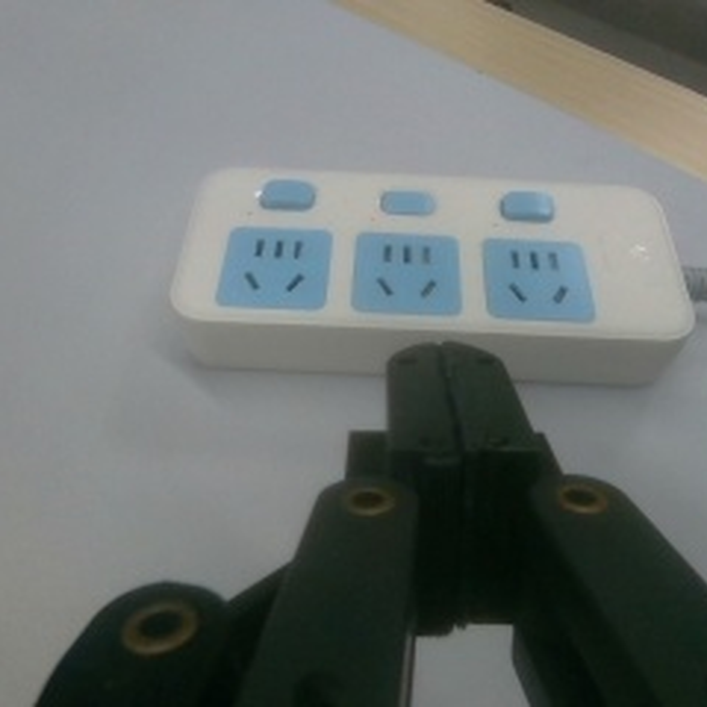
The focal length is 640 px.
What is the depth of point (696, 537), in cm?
19.3
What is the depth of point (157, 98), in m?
0.304
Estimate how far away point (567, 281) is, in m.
0.208
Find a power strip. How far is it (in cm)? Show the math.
Position in the image: (428, 281)
Opposite edges: (178, 265), (682, 286)
Apparent size = √((682 − 178)² + (286 − 265)²) = 504 px
Real size ≈ 16.4 cm
Depth = focal length × real size / apparent size = 640 × 16.4 / 504 = 20.8 cm
